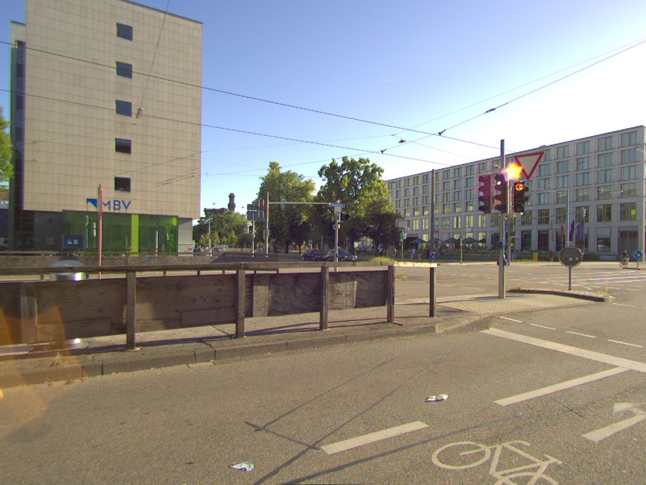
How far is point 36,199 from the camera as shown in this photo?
32479 mm

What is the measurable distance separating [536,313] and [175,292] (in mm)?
7620

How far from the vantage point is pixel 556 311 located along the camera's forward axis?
9.15 meters

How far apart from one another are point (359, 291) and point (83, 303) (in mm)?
4136

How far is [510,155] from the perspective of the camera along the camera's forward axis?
11.0 meters

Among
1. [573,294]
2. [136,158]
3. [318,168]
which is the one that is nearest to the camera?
[573,294]

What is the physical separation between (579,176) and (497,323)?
86.4 meters

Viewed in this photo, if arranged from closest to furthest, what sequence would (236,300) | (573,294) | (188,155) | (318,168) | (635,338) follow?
(236,300), (635,338), (573,294), (188,155), (318,168)

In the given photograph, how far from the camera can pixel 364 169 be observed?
66.9 metres

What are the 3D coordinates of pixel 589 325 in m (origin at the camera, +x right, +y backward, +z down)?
(5.16, -7.72, 1.54)

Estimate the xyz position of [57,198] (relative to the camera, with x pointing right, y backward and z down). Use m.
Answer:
(-22.24, -33.24, -3.54)

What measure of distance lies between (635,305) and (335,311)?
8147 mm

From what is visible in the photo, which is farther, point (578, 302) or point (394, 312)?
point (578, 302)

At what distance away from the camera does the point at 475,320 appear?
311 inches

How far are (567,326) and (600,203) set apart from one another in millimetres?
82810

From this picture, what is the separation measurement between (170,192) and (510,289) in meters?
32.7

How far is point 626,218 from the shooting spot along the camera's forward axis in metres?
71.4

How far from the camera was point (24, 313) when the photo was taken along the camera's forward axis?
4.46 metres

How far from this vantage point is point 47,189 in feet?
108

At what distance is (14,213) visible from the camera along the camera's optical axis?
42848 millimetres

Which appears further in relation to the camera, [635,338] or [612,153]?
[612,153]

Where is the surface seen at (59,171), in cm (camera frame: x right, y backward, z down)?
(-2213, -3325, -573)

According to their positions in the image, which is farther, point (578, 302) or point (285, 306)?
point (578, 302)
